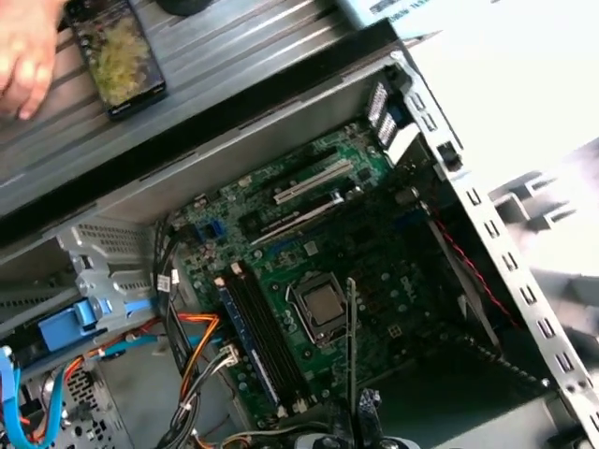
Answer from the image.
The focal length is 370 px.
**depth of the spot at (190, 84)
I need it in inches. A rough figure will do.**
About 13 in.

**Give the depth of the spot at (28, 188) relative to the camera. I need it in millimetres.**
About 329 mm from the camera.

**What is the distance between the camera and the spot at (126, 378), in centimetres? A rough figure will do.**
Estimated at 35 cm.

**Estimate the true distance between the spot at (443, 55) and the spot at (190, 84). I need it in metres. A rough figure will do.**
It's about 0.24 m.

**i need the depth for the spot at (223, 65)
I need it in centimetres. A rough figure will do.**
Looks like 33 cm.

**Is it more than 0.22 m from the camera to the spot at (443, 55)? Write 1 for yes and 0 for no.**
1

